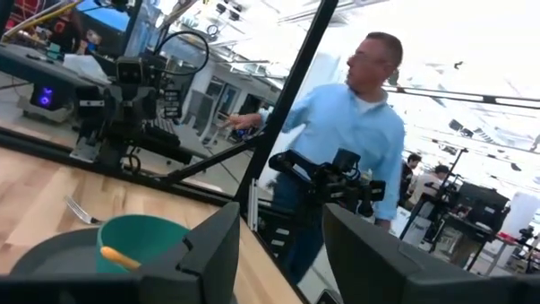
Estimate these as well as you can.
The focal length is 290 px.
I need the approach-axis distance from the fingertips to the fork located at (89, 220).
23.4 cm

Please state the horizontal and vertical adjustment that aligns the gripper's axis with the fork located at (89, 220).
23.1 cm to the left, 14.3 cm down

